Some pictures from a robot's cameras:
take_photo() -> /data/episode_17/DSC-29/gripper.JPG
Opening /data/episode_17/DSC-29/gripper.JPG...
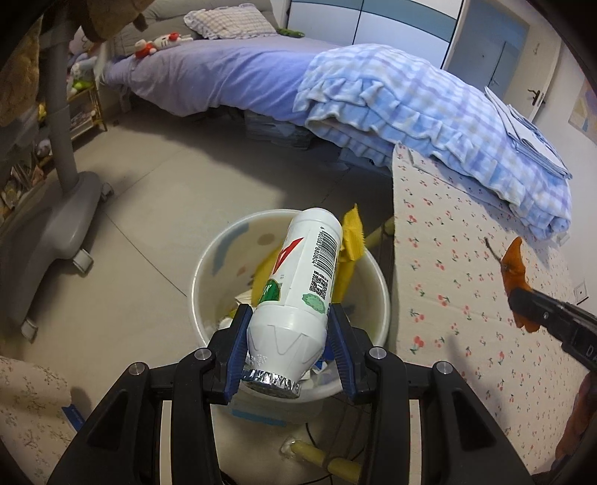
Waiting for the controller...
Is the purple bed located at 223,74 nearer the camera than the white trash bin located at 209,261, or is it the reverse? the white trash bin
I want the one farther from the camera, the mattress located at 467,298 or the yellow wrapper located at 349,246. the mattress
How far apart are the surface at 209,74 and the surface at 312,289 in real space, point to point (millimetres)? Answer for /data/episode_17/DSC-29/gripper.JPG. 801 mm
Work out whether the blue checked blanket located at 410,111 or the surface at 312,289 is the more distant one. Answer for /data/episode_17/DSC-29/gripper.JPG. the blue checked blanket located at 410,111
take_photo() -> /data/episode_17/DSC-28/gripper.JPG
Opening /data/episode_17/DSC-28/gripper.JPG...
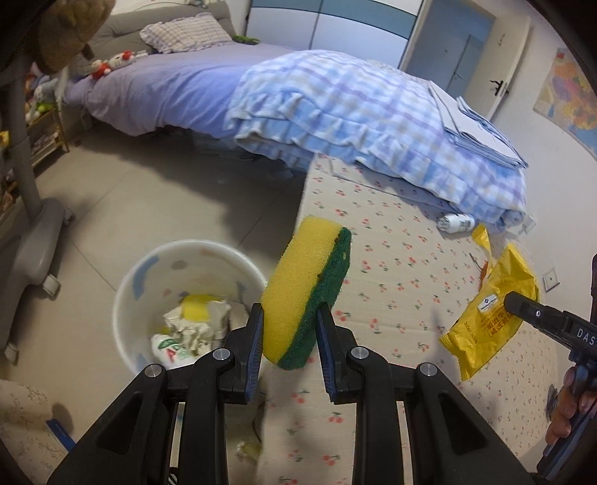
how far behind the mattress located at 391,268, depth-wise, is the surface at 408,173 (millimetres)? 72 mm
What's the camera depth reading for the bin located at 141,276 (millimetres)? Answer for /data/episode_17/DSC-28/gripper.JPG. 238 mm
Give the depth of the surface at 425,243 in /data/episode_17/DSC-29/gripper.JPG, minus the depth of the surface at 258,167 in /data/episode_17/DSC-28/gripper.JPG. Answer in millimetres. -636 mm
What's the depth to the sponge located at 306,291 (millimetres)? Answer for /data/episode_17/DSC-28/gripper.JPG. 106 mm
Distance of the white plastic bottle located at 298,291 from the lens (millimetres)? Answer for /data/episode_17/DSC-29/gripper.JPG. 110 mm
